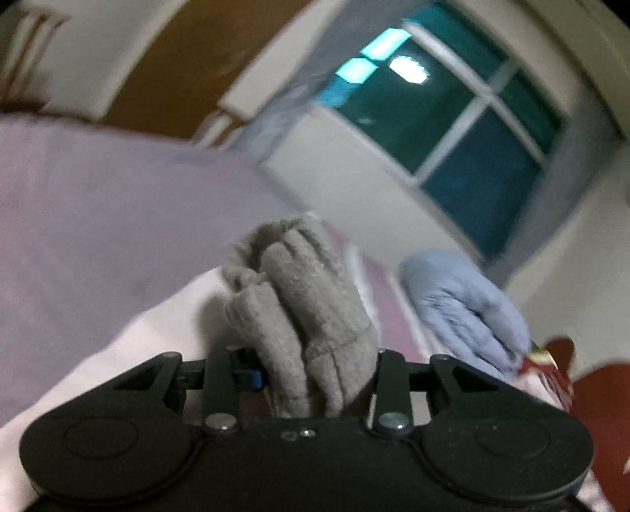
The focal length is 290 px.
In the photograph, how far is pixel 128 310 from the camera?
0.180 m

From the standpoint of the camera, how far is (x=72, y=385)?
10.8cm

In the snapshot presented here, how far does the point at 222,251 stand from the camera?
356 mm

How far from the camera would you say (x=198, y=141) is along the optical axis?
154.0 cm

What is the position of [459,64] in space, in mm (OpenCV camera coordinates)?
(975, -1331, 1373)

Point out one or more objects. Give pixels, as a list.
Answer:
- grey pants [303, 314]

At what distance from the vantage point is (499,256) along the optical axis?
163.9 cm

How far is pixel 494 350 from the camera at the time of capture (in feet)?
2.791

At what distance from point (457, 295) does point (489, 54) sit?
1.794m

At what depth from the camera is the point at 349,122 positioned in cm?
156.2

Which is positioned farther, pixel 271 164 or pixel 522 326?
pixel 271 164

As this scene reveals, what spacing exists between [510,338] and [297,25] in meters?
1.924

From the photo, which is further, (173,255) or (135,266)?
(173,255)

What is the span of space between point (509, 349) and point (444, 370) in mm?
1050

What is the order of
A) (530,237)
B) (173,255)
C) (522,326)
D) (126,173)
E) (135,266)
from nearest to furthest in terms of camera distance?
(135,266) → (173,255) → (126,173) → (522,326) → (530,237)

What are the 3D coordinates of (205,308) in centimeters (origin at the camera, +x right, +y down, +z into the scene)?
(-9.2, 3.5, 24.7)

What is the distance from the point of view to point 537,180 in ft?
5.006

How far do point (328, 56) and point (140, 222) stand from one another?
5.012 ft
